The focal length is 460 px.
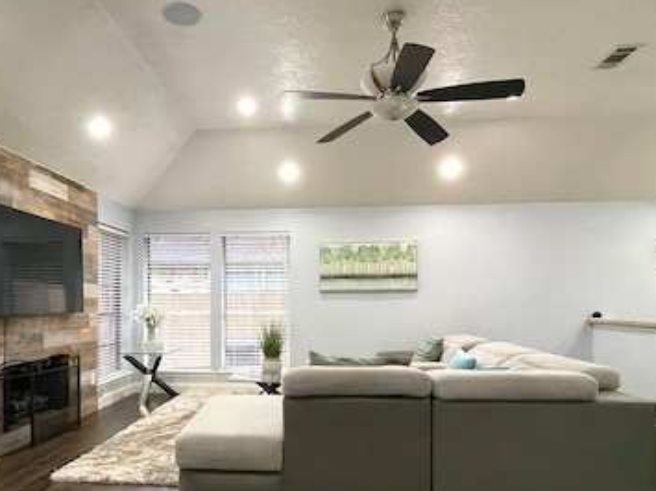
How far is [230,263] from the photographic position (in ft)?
20.1

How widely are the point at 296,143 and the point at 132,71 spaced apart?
2045 millimetres

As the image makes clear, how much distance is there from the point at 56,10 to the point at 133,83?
1019mm

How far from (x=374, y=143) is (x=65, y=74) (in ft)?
10.2

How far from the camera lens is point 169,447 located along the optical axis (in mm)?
3325

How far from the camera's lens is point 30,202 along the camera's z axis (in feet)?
12.6

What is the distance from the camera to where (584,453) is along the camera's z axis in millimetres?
2405

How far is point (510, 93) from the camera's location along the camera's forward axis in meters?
3.05

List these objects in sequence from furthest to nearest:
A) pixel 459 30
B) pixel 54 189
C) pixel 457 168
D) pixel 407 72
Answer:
1. pixel 457 168
2. pixel 54 189
3. pixel 459 30
4. pixel 407 72

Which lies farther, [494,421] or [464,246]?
[464,246]

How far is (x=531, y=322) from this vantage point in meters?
5.97

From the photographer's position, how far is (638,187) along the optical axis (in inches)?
235

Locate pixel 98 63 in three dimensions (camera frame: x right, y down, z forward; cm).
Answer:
(-166, -127, 338)

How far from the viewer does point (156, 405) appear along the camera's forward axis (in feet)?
16.1

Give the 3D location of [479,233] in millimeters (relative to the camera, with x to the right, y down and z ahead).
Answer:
(1859, -84, 6112)

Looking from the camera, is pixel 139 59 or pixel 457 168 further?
pixel 457 168

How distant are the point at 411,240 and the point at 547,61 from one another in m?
2.59

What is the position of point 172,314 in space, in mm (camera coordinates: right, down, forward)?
(-2119, 967, 5994)

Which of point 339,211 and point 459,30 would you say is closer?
point 459,30

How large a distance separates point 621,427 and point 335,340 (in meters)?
3.81

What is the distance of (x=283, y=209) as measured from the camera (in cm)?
612

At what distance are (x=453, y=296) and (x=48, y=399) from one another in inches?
185

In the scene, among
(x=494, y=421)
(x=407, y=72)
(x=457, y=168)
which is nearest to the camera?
(x=494, y=421)
